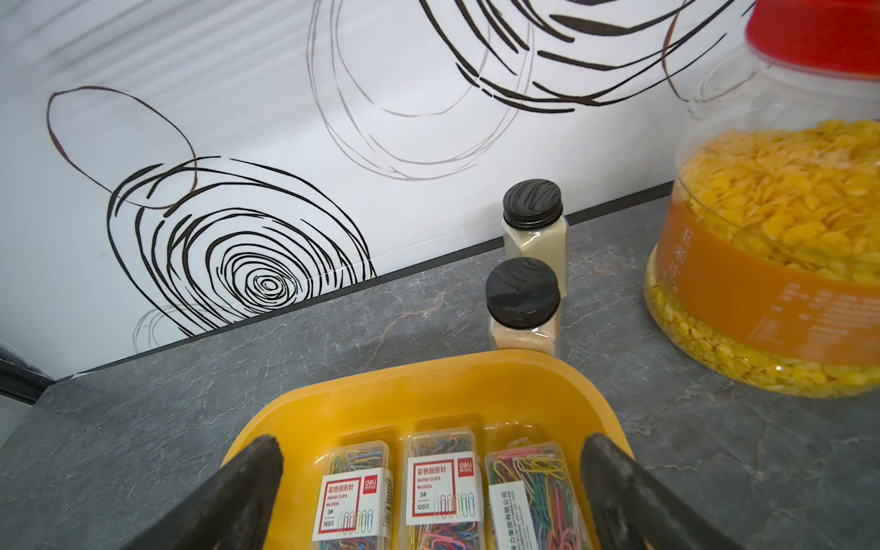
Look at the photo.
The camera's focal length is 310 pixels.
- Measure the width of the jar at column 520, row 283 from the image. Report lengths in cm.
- About 4.0 centimeters
